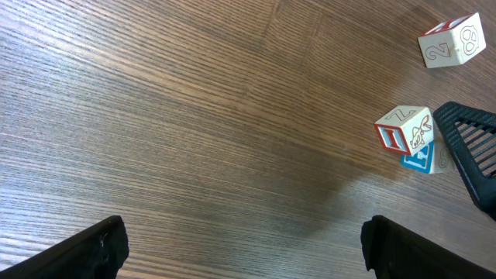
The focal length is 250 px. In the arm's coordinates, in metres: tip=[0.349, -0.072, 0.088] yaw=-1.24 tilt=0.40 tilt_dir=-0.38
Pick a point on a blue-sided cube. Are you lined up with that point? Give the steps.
Blue-sided cube: pixel (417, 162)
Spot straight below the gripper: (211, 165)
Offset right in the picture ≈ 0.177 m
Offset up in the picture ≈ -0.004 m
Picture right, in the arm's axes = (cos(yaw), sin(yaw)) = (cos(-1.24), sin(-1.24)) = (0.325, -0.946)
Picture up, in the arm's axes = (-sin(yaw), cos(yaw)) = (0.946, 0.325)
Move = offset right * picture right + offset up * picture up = 0.177 * (0.325, -0.946) + (-0.004) * (0.946, 0.325) = (0.054, -0.169) m
Goal = tip + move = (0.349, -0.072) + (0.054, -0.169) = (0.403, -0.241) m
Length of the move = sqrt(0.054^2 + (-0.169)^2) = 0.177 m
Lined up (within 0.02 m)? 0.177 >= 0.02, so no
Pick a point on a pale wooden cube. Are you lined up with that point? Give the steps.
Pale wooden cube: pixel (452, 43)
Spot straight below the gripper: (211, 165)
Offset right in the picture ≈ 0.187 m
Offset up in the picture ≈ 0.095 m
Picture right, in the arm's axes = (cos(yaw), sin(yaw)) = (cos(-1.24), sin(-1.24)) = (0.325, -0.946)
Picture up, in the arm's axes = (-sin(yaw), cos(yaw)) = (0.946, 0.325)
Move = offset right * picture right + offset up * picture up = 0.187 * (0.325, -0.946) + 0.095 * (0.946, 0.325) = (0.151, -0.146) m
Goal = tip + move = (0.349, -0.072) + (0.151, -0.146) = (0.500, -0.218) m
Length of the move = sqrt(0.151^2 + (-0.146)^2) = 0.210 m
Lined up (within 0.02 m)? 0.210 >= 0.02, so no
